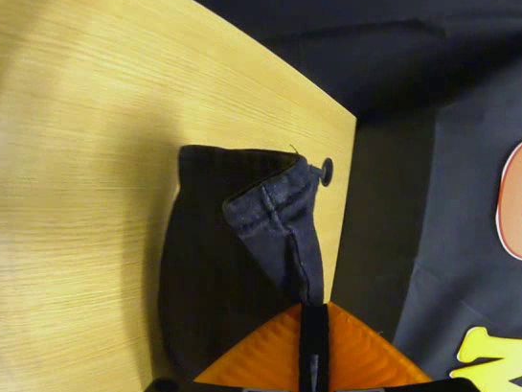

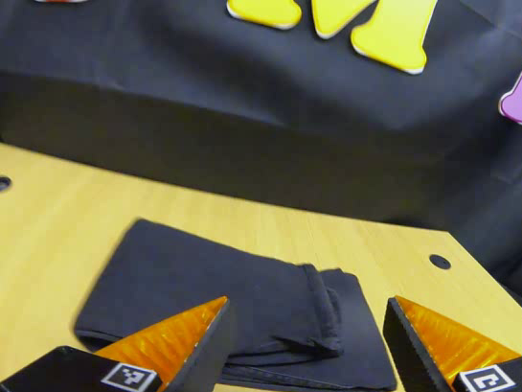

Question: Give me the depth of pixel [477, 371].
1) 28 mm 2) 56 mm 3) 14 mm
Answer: 2

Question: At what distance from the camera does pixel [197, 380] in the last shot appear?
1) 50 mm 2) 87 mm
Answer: 2

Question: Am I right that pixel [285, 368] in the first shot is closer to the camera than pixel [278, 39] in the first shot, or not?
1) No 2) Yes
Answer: 2

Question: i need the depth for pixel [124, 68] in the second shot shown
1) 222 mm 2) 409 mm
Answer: 2

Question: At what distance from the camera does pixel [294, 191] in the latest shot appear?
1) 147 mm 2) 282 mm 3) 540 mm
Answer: 3

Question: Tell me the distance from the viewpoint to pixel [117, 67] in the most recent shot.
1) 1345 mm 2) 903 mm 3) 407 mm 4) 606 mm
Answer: 3

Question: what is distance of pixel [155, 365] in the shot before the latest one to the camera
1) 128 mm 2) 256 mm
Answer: 2

